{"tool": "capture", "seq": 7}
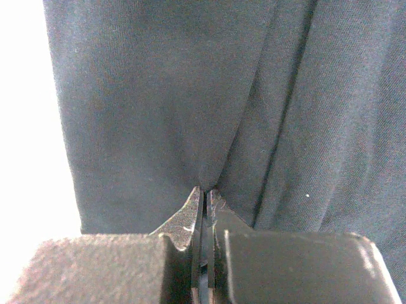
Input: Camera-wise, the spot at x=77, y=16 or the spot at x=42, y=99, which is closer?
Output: the spot at x=77, y=16
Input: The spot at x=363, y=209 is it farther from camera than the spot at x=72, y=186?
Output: no
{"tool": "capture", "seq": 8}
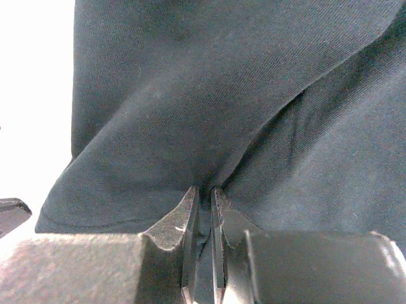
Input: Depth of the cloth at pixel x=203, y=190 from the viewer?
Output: 0.146 m
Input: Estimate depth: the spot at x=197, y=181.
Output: 0.142 m
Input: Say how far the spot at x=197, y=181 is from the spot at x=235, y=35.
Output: 0.079 m
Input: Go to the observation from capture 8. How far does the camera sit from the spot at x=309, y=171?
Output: 0.134 m
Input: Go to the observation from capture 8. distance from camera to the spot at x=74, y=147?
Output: 0.152 m
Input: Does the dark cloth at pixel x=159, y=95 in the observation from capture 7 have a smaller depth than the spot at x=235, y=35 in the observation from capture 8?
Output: no
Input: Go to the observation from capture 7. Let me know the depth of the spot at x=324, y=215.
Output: 0.137 m
